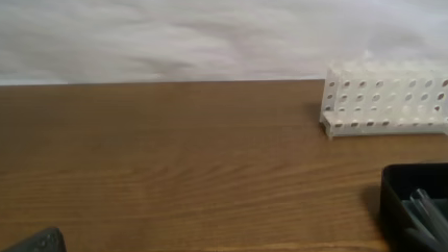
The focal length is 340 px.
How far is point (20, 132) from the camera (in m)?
0.481
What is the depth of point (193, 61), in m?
0.614
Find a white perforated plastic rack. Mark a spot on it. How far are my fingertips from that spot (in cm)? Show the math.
Where the fingertips would meet: pixel (228, 249), depth ≈ 9.6 cm
White perforated plastic rack: pixel (399, 98), depth ≈ 45.2 cm
Forward = object depth − fingertip depth = 45.2 − 9.6 = 35.6 cm
Right of the fingertips ≈ 23.2 cm
Down from the fingertips ≈ -7.1 cm
Straight-line distance = √(forward² + right² + down²) = √(35.6² + 23.2² + (-7.1)²) = 43.1 cm
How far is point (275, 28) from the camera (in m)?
0.589
